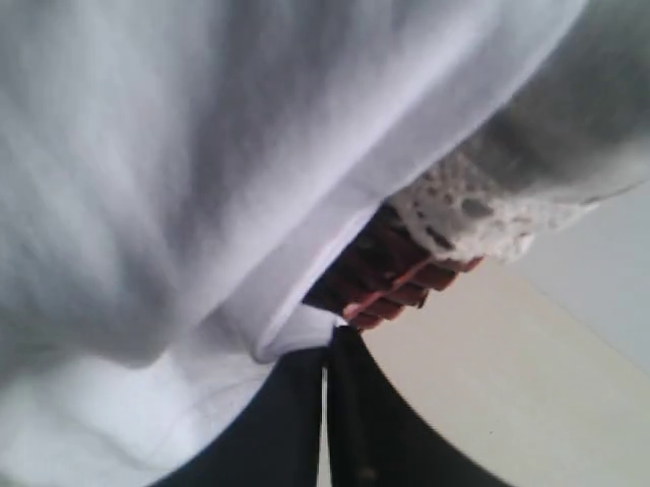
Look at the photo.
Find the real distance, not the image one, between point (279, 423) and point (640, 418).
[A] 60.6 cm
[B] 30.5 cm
A
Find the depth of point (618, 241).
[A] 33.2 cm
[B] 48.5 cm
B
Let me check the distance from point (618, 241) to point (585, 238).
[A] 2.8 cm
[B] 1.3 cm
A
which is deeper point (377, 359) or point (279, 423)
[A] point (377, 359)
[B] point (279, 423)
A
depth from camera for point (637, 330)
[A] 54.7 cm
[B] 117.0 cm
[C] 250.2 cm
A
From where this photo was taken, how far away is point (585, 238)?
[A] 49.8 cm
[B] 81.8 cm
A
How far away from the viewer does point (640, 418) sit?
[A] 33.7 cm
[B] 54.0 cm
B
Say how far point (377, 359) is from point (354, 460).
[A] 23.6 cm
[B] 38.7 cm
B
